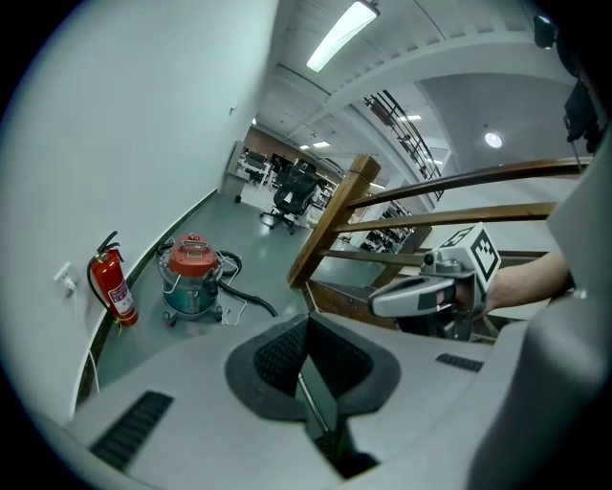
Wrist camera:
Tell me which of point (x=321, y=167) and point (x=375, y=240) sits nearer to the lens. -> Point (x=375, y=240).
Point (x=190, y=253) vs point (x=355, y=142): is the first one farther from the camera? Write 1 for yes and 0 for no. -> 0
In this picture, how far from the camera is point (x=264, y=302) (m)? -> 1.02 meters.
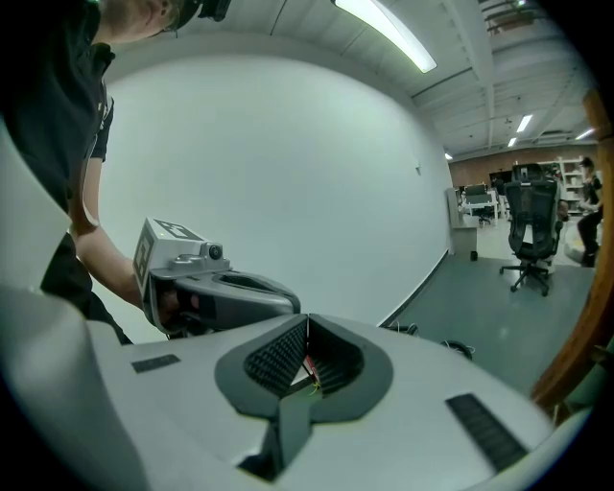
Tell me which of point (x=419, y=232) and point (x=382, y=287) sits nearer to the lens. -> Point (x=382, y=287).
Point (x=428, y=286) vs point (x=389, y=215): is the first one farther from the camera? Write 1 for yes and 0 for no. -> 1
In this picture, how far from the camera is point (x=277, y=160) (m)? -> 0.60 meters.
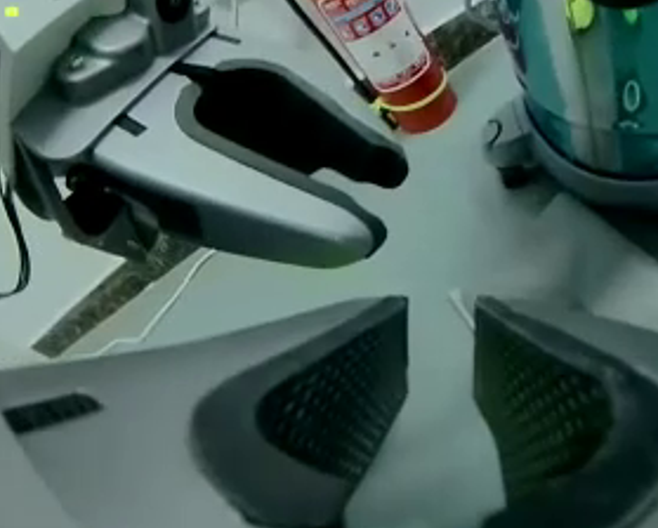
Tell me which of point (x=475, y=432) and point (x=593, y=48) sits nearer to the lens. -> Point (x=593, y=48).
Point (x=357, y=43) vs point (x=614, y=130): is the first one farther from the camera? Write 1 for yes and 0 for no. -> 1
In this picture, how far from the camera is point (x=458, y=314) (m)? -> 0.42 meters.
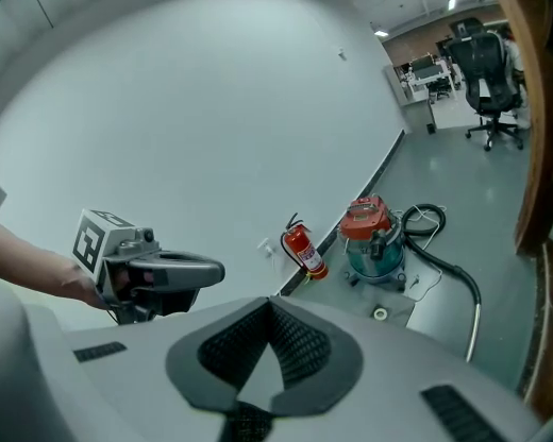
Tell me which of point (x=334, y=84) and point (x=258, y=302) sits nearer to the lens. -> Point (x=258, y=302).
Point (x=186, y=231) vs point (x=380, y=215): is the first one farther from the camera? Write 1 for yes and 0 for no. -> 1
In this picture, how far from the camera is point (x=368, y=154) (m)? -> 1.40 meters.
